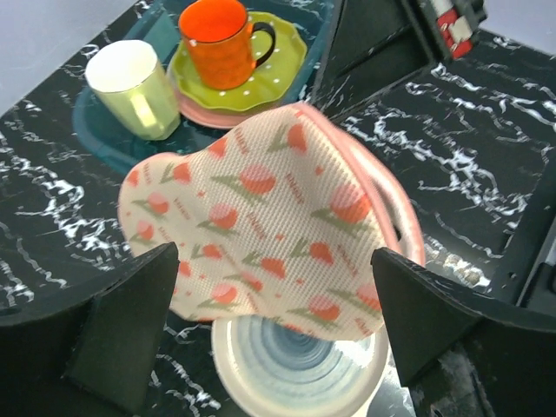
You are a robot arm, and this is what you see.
Operator: To bring the pale yellow cup within the gripper's grasp, should the gripper travel toward the camera image's left side?
[a] yes [b] no
Robot: [a] yes
Operator: Does the pale yellow cup lie within pixel columns 0 to width / 2?
[a] no [b] yes
Robot: [b] yes
Operator: Which way should the gripper drift, right or left, to bump into the dark teal plastic tray @ (95, 130)?
[a] left [b] right
Robot: [a] left
